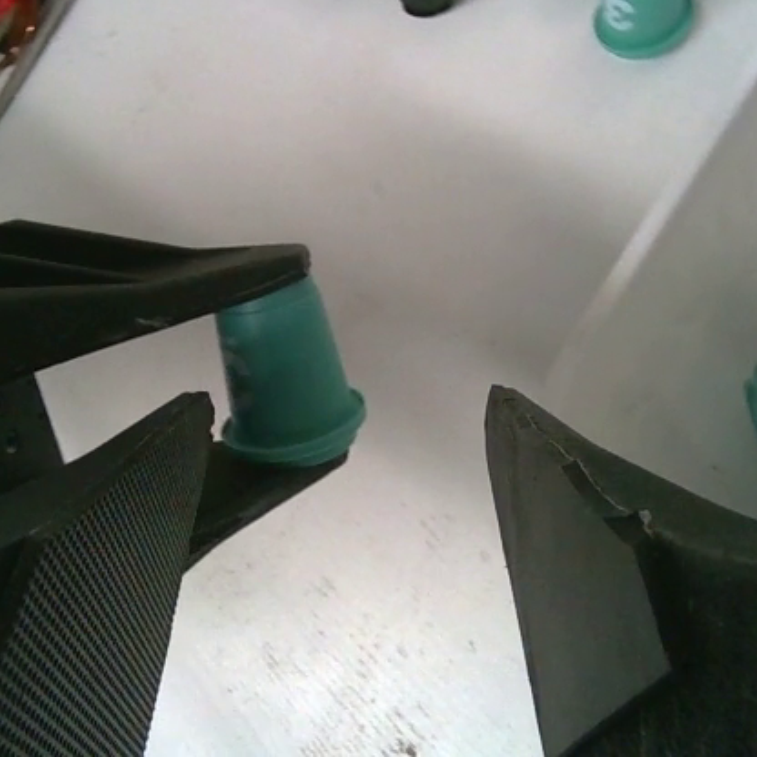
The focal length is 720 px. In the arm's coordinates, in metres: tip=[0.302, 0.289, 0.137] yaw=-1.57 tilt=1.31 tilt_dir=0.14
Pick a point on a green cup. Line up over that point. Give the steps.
Green cup: pixel (643, 19)
Where the gripper would land: (490, 498)
Error right in the picture ≈ 0.079 m
Error up in the picture ≈ 0.164 m
Picture right, in the arm's axes = (cos(yaw), sin(yaw)) = (cos(-1.57), sin(-1.57)) = (0.001, -1.000)
Picture up, in the arm's axes = (-sin(yaw), cos(yaw)) = (1.000, 0.001)
Move = error right * picture right + error up * picture up = 0.079 * (0.001, -1.000) + 0.164 * (1.000, 0.001) = (0.164, -0.079) m
New position = tip + move = (0.302, 0.289) + (0.164, -0.079) = (0.466, 0.210) m
Length of the move = sqrt(0.164^2 + (-0.079)^2) = 0.182 m
Already lined up (within 0.02 m)? 0.182 >= 0.02, so no
